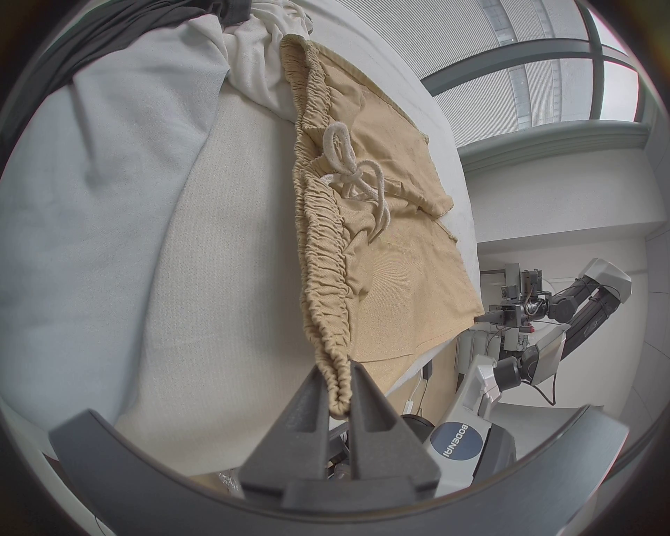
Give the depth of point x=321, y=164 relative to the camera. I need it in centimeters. Close to 12.0 cm.
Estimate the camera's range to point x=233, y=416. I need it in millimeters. That's 102 mm.
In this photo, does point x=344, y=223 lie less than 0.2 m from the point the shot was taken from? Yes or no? Yes
